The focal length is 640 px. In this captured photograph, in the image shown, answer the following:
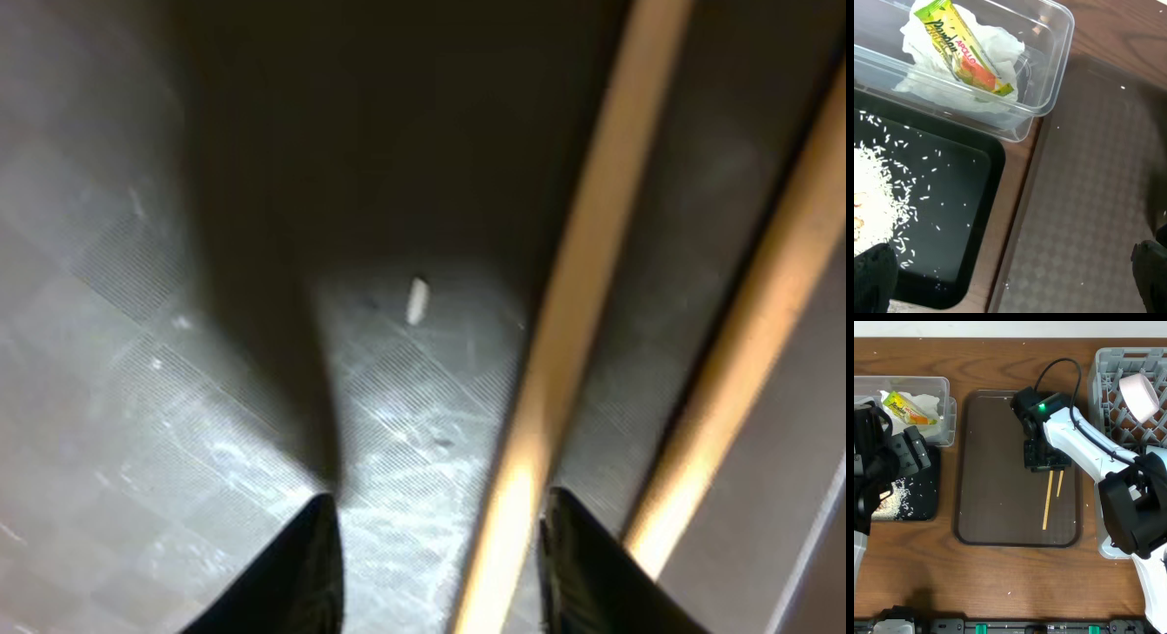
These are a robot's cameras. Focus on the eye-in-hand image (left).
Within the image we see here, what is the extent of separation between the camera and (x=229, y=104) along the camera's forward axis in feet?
0.252

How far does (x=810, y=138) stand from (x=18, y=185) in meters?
0.101

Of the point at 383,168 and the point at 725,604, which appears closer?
the point at 383,168

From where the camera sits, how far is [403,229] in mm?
84

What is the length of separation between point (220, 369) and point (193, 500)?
1.01 inches

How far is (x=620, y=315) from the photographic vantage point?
9.0 centimetres

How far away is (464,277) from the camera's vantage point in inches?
3.45

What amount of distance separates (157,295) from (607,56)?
66 millimetres

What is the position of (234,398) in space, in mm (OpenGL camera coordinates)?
(-28, -12, -95)

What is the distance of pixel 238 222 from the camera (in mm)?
83

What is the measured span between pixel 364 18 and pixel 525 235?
3.4cm

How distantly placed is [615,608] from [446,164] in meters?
0.055

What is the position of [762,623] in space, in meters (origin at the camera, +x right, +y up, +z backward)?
(0.065, -0.058, -0.120)

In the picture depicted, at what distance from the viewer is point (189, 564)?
10.9 cm

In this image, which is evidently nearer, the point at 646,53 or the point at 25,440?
the point at 646,53

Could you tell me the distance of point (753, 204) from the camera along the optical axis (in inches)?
3.31

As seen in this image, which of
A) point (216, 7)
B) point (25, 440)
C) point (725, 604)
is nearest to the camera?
point (216, 7)

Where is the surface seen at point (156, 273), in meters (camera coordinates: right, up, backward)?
(-0.036, 0.006, -0.086)

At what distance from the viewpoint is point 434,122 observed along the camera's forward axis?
79mm

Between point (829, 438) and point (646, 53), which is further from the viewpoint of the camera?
point (829, 438)

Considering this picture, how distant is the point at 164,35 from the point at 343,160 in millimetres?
25

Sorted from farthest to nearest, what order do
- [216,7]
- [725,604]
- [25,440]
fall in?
[725,604]
[25,440]
[216,7]

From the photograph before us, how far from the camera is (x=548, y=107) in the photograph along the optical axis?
0.257ft
